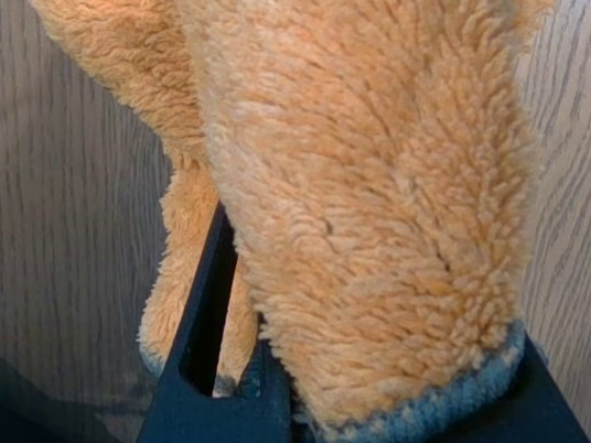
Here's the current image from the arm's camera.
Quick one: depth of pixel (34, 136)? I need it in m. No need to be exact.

about 0.45 metres

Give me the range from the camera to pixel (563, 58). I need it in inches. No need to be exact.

about 17 inches

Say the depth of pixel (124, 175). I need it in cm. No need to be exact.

about 46 centimetres

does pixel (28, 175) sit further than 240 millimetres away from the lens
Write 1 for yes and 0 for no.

1

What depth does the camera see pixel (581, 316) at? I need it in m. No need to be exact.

about 0.51 metres

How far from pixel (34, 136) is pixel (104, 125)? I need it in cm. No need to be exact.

about 5 centimetres

